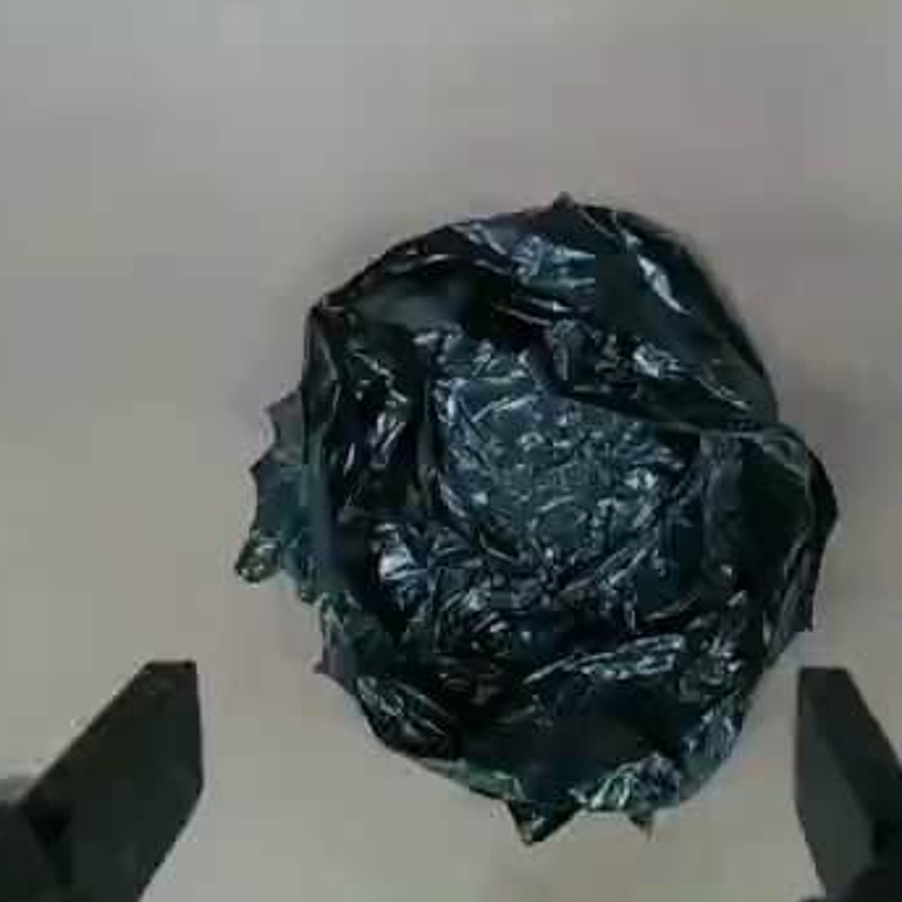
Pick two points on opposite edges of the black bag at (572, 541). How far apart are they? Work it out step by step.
Actual size ≈ 35.7 cm
Opposite edges: (354, 281), (736, 735)
Size in pixels = √((736 - 354)² + (735 - 281)²) = 593 px
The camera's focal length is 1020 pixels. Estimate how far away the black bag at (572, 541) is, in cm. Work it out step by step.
Distance from the camera = focal length × actual size / size in pixels = 1020 × 35.7 / 593 = 61.4 cm
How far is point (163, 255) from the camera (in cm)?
61.3
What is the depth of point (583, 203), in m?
0.604
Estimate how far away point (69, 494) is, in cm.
64.9
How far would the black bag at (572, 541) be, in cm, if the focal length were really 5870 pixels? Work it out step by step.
Distance from the camera = focal length × actual size / size in pixels = 5870 × 35.7 / 593 = 353.4 cm
